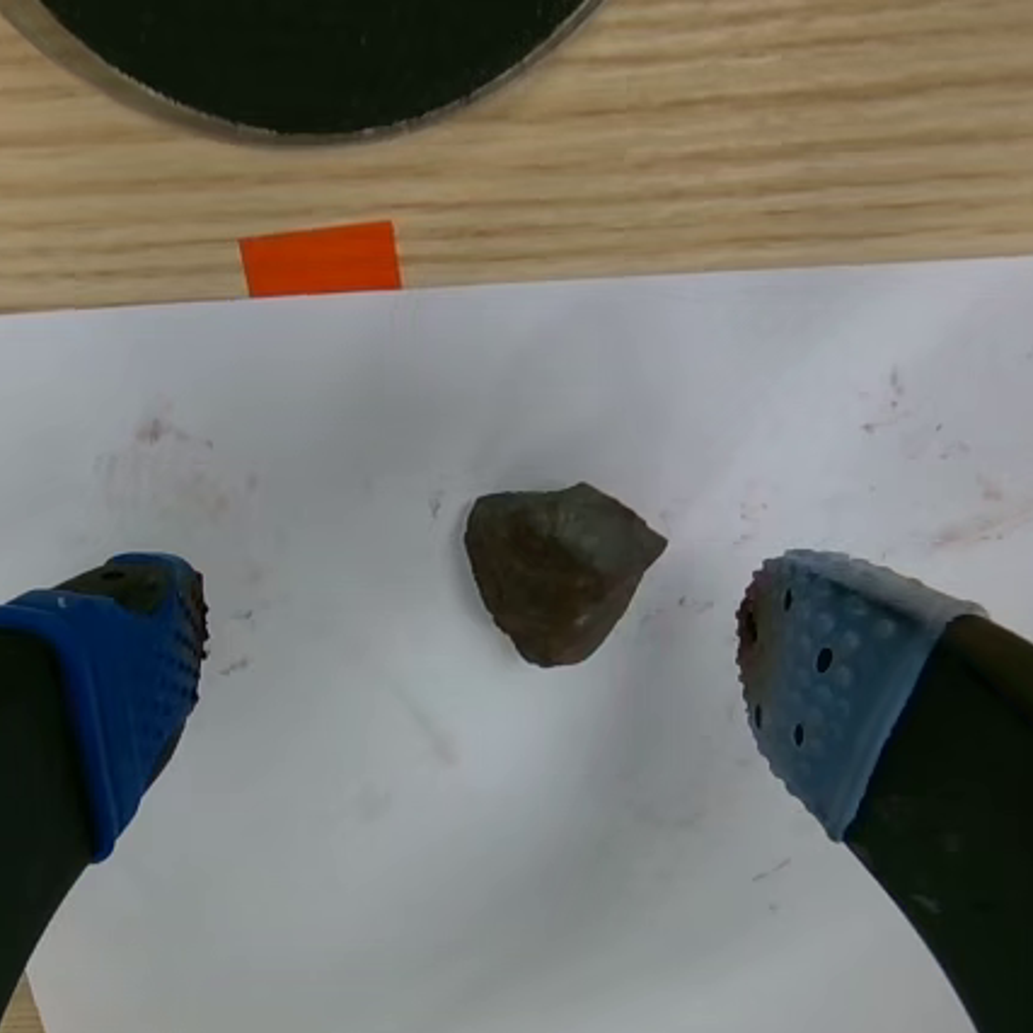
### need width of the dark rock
25 mm

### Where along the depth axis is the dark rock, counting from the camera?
121 mm

